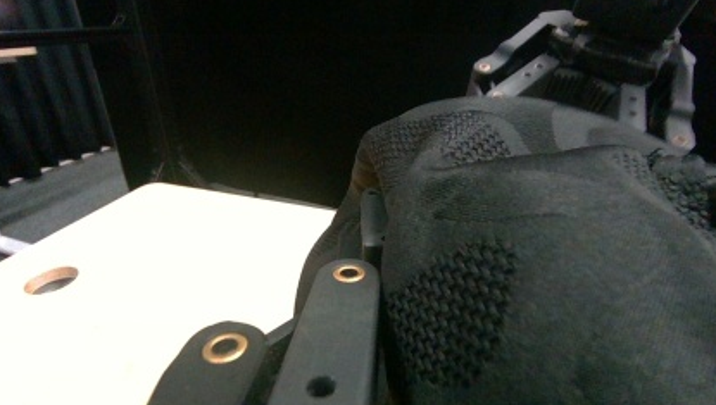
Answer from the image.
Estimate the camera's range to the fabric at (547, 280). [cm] 5.8cm.
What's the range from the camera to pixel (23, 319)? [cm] 36.6cm.
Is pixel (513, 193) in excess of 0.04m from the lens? Yes.
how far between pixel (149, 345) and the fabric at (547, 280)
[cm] 38.0cm.
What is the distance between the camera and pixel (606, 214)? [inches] 2.4in.
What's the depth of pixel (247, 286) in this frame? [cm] 41.9cm.
